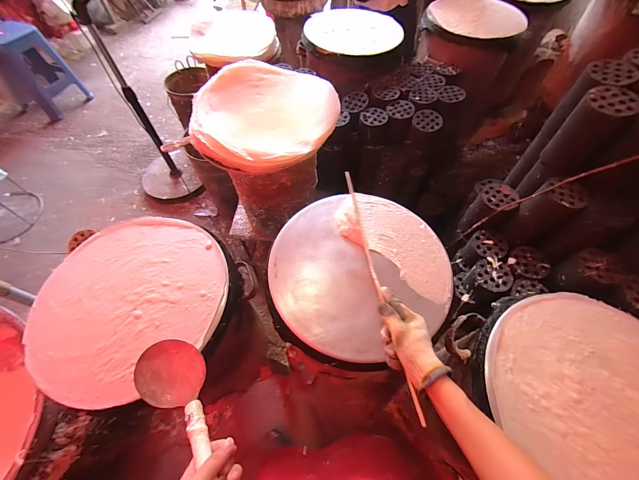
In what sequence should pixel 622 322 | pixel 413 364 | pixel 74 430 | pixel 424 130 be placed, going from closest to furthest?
1. pixel 413 364
2. pixel 622 322
3. pixel 74 430
4. pixel 424 130

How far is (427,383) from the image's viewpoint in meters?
0.398

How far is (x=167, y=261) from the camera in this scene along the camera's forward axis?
1.966 ft

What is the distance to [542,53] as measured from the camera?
1597 millimetres

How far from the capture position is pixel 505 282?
2.589 feet

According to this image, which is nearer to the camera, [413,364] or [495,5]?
[413,364]

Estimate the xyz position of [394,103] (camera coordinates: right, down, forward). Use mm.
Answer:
(272, -498, 1045)

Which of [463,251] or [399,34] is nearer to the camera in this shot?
[463,251]

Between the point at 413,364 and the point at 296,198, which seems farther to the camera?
the point at 296,198

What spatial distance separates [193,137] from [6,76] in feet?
7.141

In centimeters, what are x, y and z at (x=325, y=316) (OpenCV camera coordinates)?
(1.1, 14.6, 54.9)

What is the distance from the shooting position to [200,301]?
0.561m

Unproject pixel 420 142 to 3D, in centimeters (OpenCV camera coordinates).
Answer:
(37.0, -35.7, 104.9)

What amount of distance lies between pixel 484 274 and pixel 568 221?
233 mm

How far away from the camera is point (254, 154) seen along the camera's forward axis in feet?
2.348

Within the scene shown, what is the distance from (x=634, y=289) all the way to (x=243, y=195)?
104.5 cm

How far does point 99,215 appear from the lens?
168.1 centimetres

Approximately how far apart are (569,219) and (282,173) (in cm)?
74.0

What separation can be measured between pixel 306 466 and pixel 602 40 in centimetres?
179.1

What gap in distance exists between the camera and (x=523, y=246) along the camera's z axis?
0.853 meters

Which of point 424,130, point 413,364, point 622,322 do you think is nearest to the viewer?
point 413,364

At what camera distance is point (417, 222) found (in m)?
0.663

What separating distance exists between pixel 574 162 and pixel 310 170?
2.184 ft
